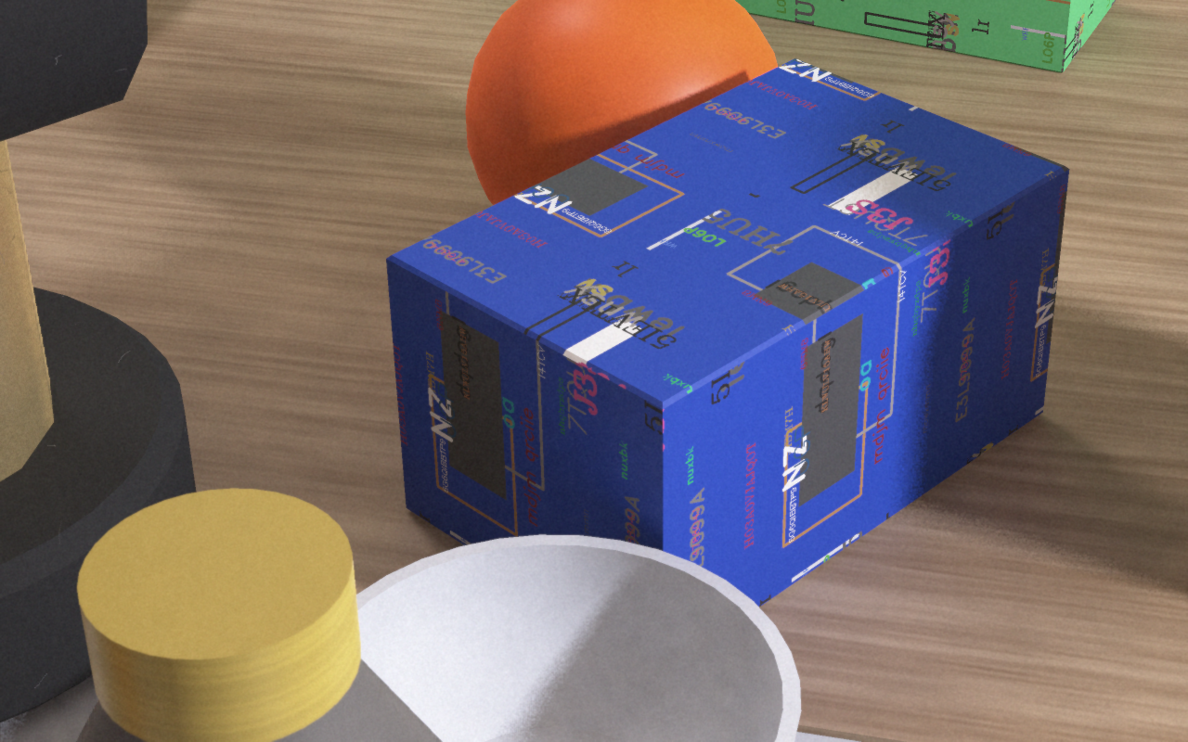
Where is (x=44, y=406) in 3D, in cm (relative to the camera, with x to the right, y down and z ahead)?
(-10.7, 0.7, 44.6)

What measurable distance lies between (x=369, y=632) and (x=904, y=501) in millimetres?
127

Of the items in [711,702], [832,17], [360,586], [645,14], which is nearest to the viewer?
[711,702]

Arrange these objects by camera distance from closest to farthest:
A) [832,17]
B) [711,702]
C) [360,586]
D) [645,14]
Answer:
[711,702] < [360,586] < [645,14] < [832,17]

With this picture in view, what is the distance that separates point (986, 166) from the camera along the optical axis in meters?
0.473

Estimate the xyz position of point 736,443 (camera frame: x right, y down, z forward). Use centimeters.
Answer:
(2.6, 1.3, 42.5)

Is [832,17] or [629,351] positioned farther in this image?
[832,17]

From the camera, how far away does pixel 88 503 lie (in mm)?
429

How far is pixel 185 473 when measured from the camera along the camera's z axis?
1.496ft

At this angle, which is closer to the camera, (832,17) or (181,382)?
(181,382)

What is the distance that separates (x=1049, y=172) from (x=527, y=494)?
0.127m

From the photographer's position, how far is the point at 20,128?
0.408 metres

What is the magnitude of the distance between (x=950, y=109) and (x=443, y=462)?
0.228 meters

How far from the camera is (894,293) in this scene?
44.4 centimetres

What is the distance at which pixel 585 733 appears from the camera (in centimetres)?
41.9

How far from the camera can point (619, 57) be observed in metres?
0.517

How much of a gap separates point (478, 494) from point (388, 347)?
86 mm

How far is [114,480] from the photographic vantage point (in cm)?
43.5

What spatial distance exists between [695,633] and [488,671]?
1.55 inches

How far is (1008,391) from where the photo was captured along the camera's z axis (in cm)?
49.2

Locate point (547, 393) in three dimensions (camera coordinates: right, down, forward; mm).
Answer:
(-9, 4, 428)

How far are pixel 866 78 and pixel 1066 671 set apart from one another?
9.96 inches
